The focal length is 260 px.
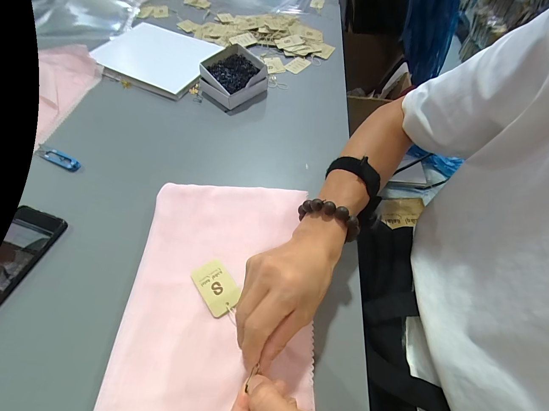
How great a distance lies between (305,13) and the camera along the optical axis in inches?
29.87

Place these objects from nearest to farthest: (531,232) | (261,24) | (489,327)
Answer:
(531,232) → (489,327) → (261,24)

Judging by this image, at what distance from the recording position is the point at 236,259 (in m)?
0.339

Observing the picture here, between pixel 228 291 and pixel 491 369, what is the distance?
0.282m

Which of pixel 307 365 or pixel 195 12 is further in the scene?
pixel 195 12

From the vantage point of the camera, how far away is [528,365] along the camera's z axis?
8.76 inches

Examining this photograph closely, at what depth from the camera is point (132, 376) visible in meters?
0.263

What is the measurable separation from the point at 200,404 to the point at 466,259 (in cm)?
33.3

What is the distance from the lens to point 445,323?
305 mm

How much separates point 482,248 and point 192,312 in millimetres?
335

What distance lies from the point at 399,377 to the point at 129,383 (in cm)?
30.8

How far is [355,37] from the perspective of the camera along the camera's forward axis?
102.1 cm

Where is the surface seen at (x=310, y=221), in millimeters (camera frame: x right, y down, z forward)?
(41, 19, 295)

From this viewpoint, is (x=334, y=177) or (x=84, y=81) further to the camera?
(x=84, y=81)

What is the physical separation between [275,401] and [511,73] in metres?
0.332

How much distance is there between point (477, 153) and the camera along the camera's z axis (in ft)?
0.911

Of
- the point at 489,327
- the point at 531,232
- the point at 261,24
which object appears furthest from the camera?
the point at 261,24

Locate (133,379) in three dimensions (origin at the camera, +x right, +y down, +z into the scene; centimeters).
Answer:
(-14.2, 17.6, 26.2)

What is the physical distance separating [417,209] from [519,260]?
39.08 inches

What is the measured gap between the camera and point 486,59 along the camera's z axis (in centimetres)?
25.3

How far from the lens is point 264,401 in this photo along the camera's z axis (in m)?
0.188

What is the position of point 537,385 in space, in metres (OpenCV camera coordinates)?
(0.221, 0.152, 0.217)

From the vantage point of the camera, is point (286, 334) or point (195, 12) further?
point (195, 12)
